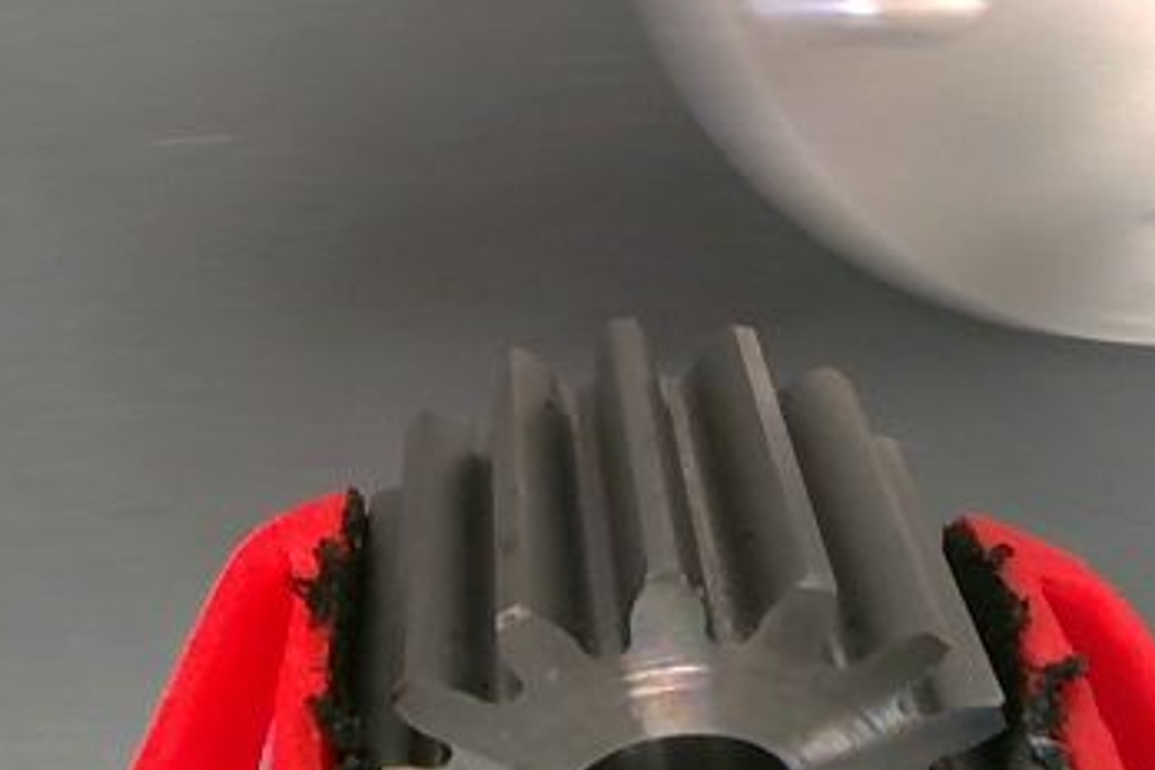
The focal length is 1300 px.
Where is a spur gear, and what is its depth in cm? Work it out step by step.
Position in the image: (682, 685)
Opposite edges: (363, 658), (984, 658)
Apparent size = 984 − 363 = 621 px
Real size ≈ 3.9 cm
Distance = focal length × real size / apparent size = 1300 × 3.9 / 621 = 8.2 cm
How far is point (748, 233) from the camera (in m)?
0.148
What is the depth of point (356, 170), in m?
0.143
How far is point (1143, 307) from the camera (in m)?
0.149
